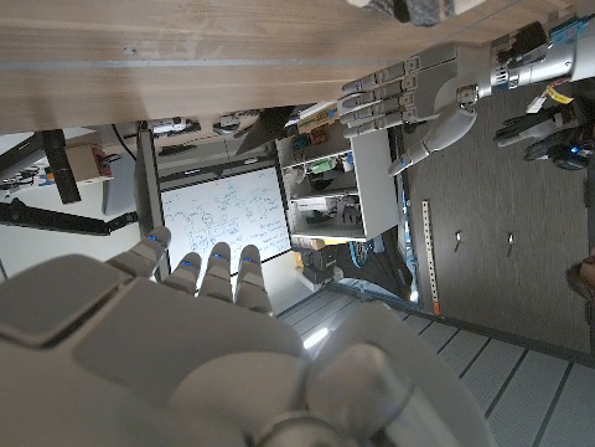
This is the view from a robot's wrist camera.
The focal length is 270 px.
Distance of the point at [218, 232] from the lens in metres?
2.13 m.
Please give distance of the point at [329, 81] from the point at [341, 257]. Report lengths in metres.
2.08 m.
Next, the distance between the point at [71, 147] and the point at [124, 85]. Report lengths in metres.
0.67 m.
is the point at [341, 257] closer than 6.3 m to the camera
Yes.
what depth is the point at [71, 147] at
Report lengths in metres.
0.85 m.
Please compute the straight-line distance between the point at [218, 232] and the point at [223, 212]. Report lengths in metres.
0.15 m.
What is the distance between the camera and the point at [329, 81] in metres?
0.69 m.
